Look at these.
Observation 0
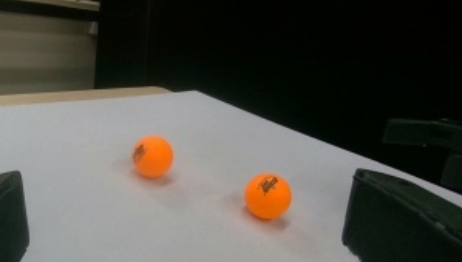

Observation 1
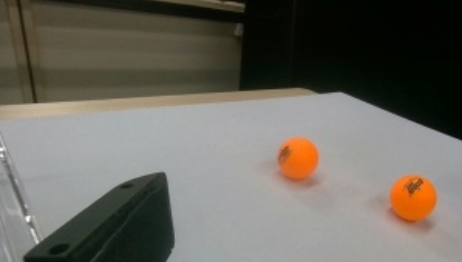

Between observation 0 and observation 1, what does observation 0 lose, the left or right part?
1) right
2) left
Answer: 2
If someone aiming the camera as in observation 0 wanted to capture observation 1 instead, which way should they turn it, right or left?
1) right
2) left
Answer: 2
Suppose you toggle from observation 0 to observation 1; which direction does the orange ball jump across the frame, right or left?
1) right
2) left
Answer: 1
